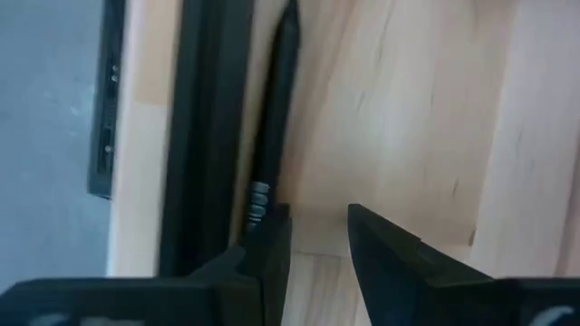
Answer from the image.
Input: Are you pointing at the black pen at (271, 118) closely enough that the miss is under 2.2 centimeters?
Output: No.
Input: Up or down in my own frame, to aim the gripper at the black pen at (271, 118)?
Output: Up.
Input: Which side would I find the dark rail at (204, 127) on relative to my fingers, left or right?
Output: Left.
